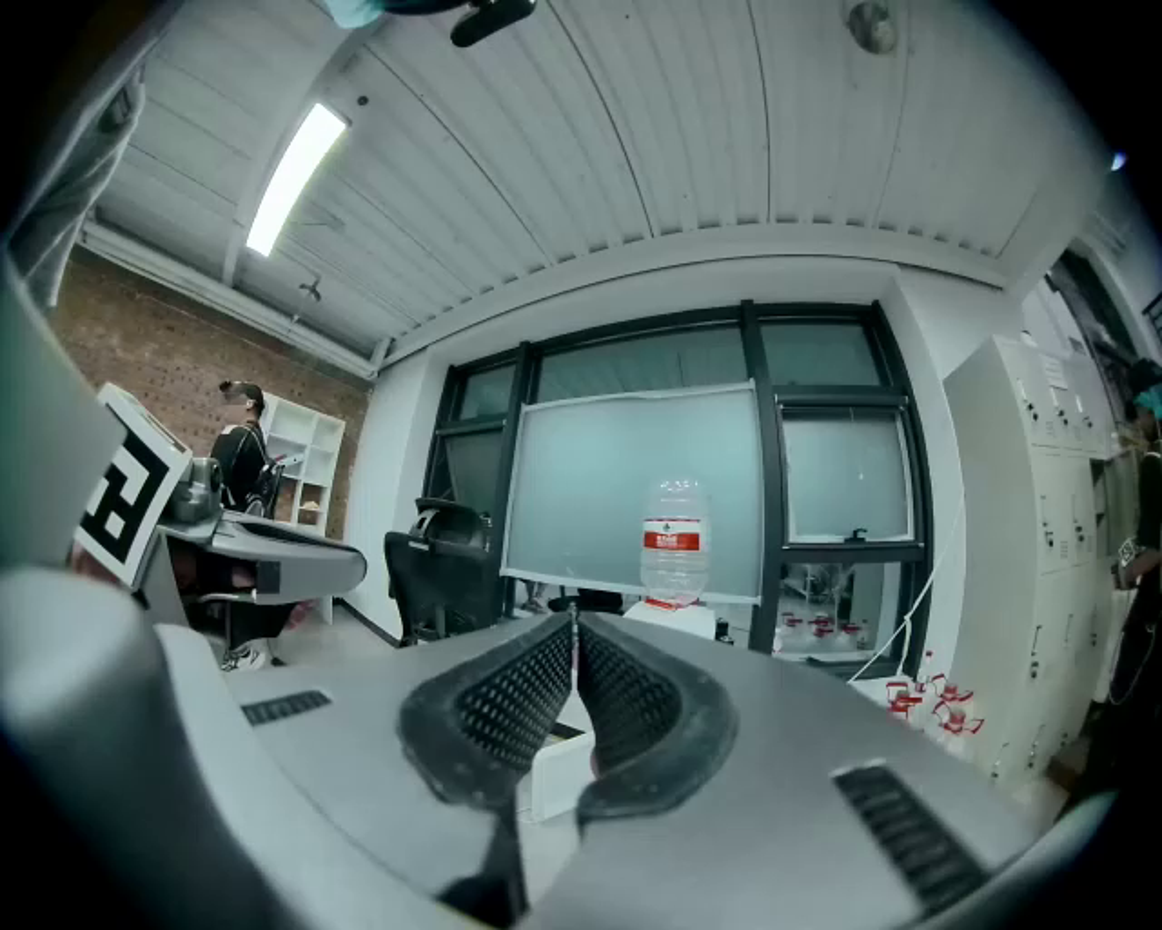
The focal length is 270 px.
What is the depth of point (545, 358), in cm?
216.4
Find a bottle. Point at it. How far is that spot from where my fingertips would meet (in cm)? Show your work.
Where the fingertips would meet: pixel (563, 602), depth: about 10.7 cm
Bottle: pixel (676, 527), depth: about 82.7 cm
Ahead = object depth - fingertip depth = 82.7 - 10.7 = 72.0 cm
Right of the fingertips: about 30.9 cm
Down from the fingertips: about 11.6 cm
Distance = sqrt(ahead^2 + right^2 + down^2) = sqrt(72.0^2 + 30.9^2 + 11.6^2) = 79.2 cm
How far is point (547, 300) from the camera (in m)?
1.729
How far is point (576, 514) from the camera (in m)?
1.694
